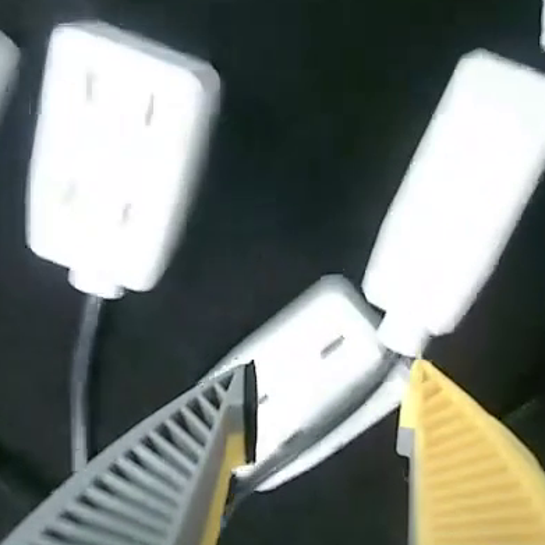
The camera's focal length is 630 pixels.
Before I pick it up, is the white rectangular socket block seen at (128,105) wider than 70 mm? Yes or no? No
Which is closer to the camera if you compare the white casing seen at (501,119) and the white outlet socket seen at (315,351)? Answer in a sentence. Of the white casing seen at (501,119) and the white outlet socket seen at (315,351), nearest the camera position is the white casing.
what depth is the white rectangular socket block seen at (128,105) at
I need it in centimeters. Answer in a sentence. Relative to the camera, the white rectangular socket block seen at (128,105) sits at a depth of 13.6 cm.
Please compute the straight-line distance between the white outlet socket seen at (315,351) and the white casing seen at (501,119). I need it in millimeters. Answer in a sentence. The segment joining the white outlet socket seen at (315,351) and the white casing seen at (501,119) has a length of 68 mm.
